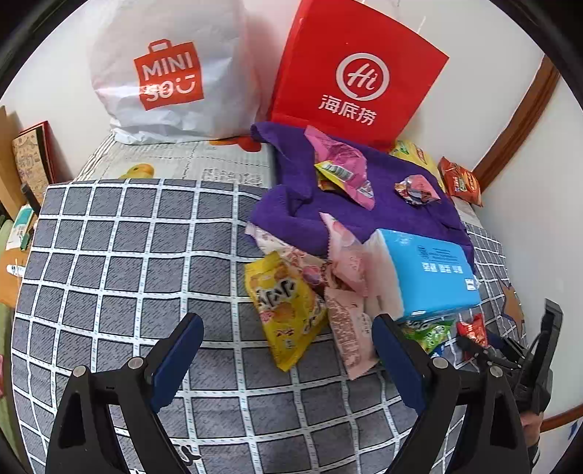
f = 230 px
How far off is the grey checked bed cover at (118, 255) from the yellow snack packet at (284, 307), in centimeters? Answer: 16.0 cm.
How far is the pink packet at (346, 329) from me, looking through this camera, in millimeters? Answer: 164 mm.
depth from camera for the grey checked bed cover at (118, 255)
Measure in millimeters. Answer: 164 mm.
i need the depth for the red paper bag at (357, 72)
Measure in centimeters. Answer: 25.9 cm.
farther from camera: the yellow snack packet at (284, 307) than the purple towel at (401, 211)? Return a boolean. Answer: False
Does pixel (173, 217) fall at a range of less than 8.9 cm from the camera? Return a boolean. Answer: False
